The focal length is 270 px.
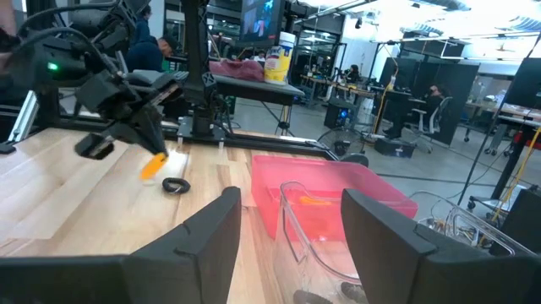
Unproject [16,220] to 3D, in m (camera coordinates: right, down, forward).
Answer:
(-0.320, 0.086, 0.345)

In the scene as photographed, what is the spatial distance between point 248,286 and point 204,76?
0.498m

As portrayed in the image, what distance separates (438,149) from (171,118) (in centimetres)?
549.8

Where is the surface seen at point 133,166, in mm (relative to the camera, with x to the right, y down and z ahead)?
(-268, 26, 541)

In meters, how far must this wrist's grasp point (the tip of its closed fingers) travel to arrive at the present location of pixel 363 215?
0.030

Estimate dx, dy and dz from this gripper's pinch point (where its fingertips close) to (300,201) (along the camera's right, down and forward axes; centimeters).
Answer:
(3.4, 4.8, 27.3)

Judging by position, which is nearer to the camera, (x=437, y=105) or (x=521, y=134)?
(x=521, y=134)

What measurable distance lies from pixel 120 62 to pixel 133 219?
274mm

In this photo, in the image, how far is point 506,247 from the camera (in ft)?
1.003

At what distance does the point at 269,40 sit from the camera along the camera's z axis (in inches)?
40.67

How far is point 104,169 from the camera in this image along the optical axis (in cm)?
50.9

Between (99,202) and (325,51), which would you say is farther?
(325,51)

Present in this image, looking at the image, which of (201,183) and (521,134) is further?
(521,134)

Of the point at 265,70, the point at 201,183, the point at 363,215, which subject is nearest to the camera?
the point at 363,215

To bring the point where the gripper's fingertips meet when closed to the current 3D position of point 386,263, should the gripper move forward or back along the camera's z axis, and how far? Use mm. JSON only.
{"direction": "back", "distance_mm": 35}

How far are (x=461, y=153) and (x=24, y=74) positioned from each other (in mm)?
6190

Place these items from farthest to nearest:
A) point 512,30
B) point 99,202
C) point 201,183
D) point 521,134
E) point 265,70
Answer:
point 512,30
point 521,134
point 265,70
point 201,183
point 99,202

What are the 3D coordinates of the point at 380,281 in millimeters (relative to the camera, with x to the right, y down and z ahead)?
(32, 36, 77)

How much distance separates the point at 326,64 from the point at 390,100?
4.758 feet

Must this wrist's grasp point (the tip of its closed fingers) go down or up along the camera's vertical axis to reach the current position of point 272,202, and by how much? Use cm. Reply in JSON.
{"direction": "down", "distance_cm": 5.4}

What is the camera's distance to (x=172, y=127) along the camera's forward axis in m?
0.763

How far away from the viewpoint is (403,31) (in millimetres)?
4923

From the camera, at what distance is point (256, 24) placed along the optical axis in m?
1.152

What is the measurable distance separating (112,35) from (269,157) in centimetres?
32.7

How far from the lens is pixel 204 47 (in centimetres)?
63.1

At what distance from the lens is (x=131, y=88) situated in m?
0.405

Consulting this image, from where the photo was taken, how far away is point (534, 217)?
5.881 feet
